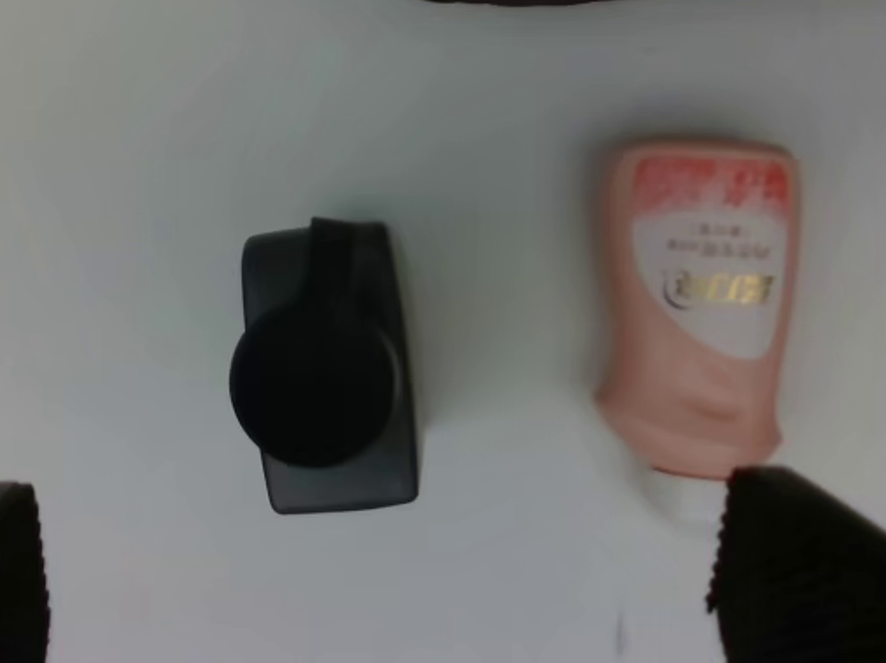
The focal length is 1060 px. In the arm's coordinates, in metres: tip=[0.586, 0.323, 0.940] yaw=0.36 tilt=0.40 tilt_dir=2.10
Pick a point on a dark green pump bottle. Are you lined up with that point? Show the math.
Dark green pump bottle: pixel (326, 373)
Where the gripper would land: (398, 406)
Offset right in the image ≈ -0.013 m
Offset up in the image ≈ 0.007 m
Image right, in the arm's axes = (cos(yaw), sin(yaw)) = (cos(0.36), sin(0.36)) = (0.936, 0.352)
Image up, in the arm's axes = (-sin(yaw), cos(yaw)) = (-0.352, 0.936)
Move = offset right * image right + offset up * image up = -0.013 * (0.936, 0.352) + 0.007 * (-0.352, 0.936) = (-0.015, 0.002) m
Target = tip + move = (0.586, 0.323) + (-0.015, 0.002) = (0.571, 0.325) m
Length of the move = sqrt((-0.015)^2 + 0.002^2) = 0.015 m
Lined up (within 0.02 m)? 0.015 < 0.02, so yes
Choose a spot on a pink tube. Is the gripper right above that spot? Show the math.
Pink tube: pixel (697, 298)
Where the gripper would land: (398, 406)
Offset right in the image ≈ 0.079 m
Offset up in the image ≈ 0.015 m
Image right, in the arm's axes = (cos(yaw), sin(yaw)) = (cos(0.36), sin(0.36)) = (0.936, 0.352)
Image up, in the arm's axes = (-sin(yaw), cos(yaw)) = (-0.352, 0.936)
Move = offset right * image right + offset up * image up = 0.079 * (0.936, 0.352) + 0.015 * (-0.352, 0.936) = (0.069, 0.042) m
Target = tip + move = (0.586, 0.323) + (0.069, 0.042) = (0.655, 0.365) m
Length of the move = sqrt(0.069^2 + 0.042^2) = 0.081 m
Lined up (within 0.02 m)? 0.081 >= 0.02, so no
